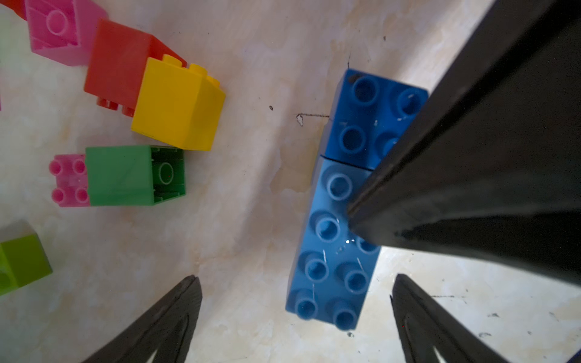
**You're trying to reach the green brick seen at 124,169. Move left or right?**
Left.

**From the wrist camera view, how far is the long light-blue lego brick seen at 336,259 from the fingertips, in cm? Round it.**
~3 cm.

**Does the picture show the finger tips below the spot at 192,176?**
Yes.

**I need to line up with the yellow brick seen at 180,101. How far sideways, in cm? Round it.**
6 cm left.

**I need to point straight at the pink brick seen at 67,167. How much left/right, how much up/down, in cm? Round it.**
14 cm left, 3 cm up.

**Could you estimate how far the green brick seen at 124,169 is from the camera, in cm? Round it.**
~11 cm.

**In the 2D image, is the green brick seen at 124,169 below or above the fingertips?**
Above.

